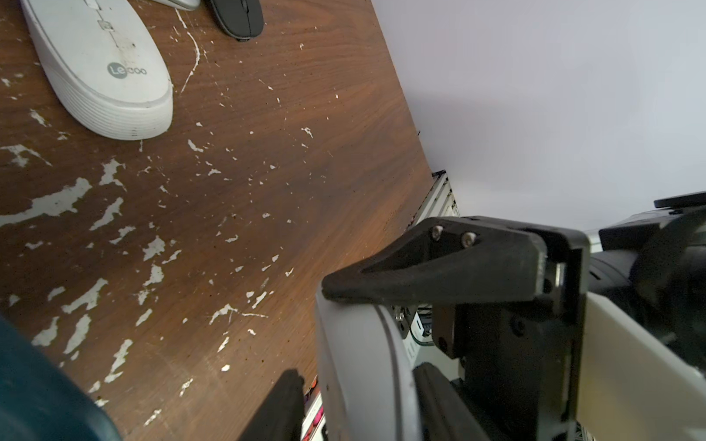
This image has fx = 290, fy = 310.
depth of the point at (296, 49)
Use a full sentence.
The distance between the lens and the point at (296, 49) is 34.4 cm.
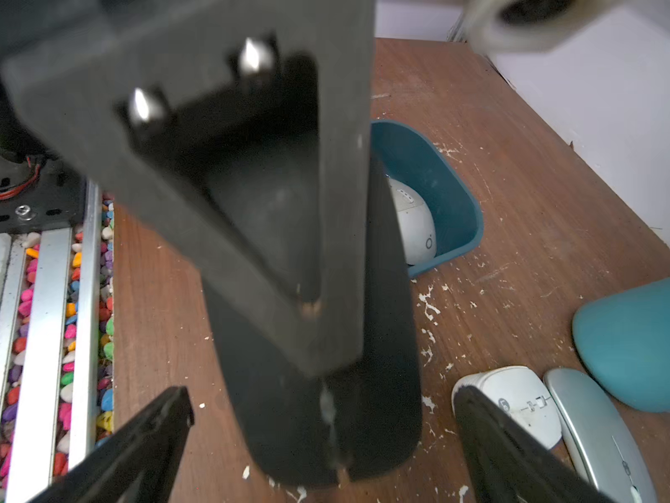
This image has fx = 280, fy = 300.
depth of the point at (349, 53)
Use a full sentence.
The distance between the lens and the point at (349, 53) is 4.7 cm.
